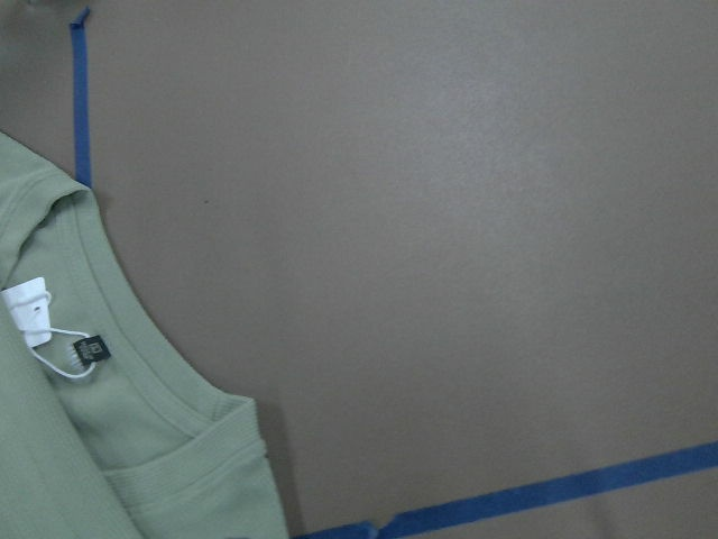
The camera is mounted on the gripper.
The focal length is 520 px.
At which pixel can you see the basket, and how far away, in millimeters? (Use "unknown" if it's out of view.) unknown
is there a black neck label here yes
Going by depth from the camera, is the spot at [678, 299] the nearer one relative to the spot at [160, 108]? yes
